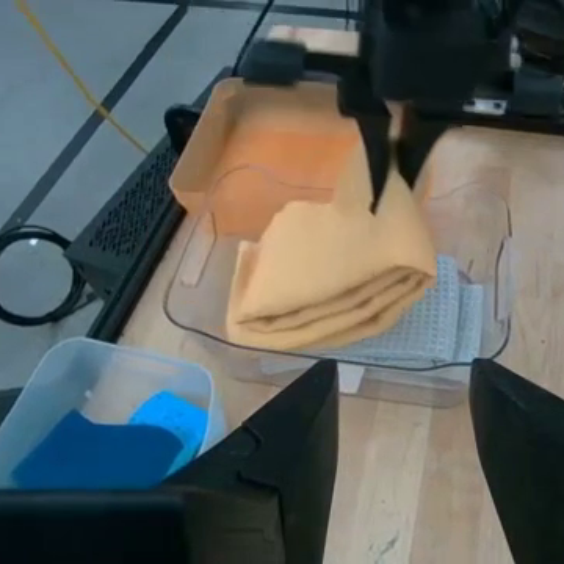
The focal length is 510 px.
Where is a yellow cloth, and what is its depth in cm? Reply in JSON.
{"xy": [337, 268], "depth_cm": 37.2}
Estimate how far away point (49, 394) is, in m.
0.38
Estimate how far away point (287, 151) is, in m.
0.60
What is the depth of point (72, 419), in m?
0.38
